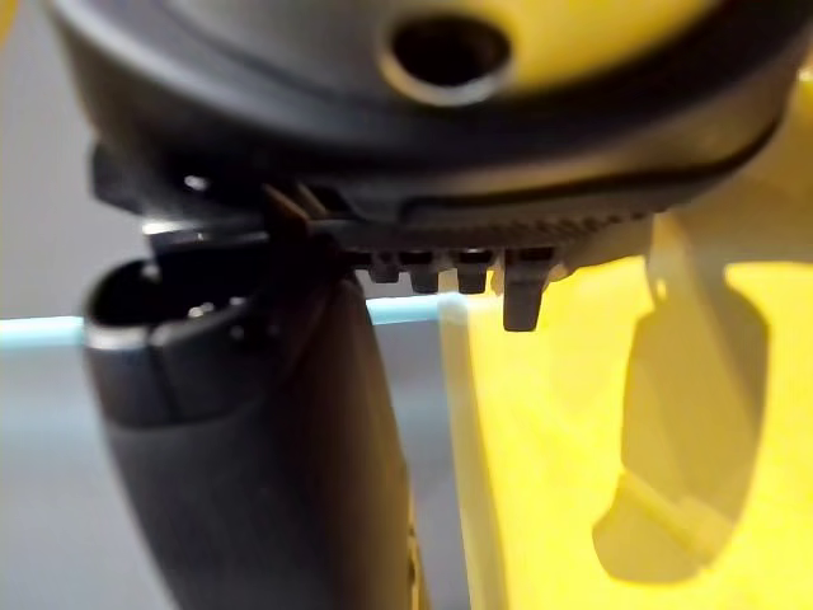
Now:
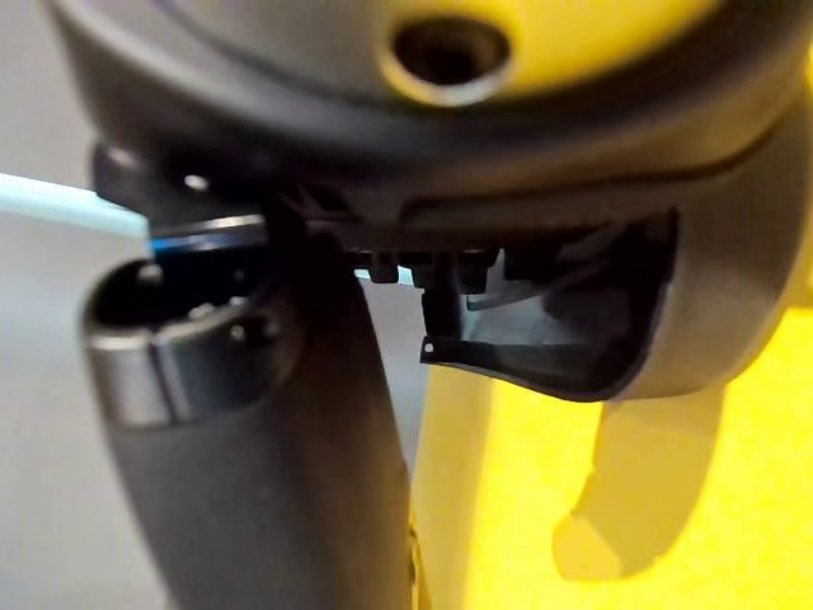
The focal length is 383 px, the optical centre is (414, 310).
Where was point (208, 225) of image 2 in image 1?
moved
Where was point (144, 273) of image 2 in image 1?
on the gripper
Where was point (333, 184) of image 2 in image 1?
on the gripper
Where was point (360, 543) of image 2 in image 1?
on the gripper
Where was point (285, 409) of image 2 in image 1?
on the gripper
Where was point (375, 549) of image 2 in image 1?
on the gripper
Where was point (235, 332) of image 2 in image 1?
on the gripper
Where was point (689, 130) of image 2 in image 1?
on the gripper
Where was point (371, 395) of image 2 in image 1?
on the gripper
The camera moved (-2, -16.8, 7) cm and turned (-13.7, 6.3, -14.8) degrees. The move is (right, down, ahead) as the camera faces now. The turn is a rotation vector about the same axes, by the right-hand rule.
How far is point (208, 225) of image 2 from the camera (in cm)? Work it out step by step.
Match in image 1: it moved, so can't triangulate
Estimated depth ~ 5.3 cm
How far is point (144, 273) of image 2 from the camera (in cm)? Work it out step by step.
Match in image 1: it moves with the camera, so can't triangulate
Estimated depth ~ 5.5 cm
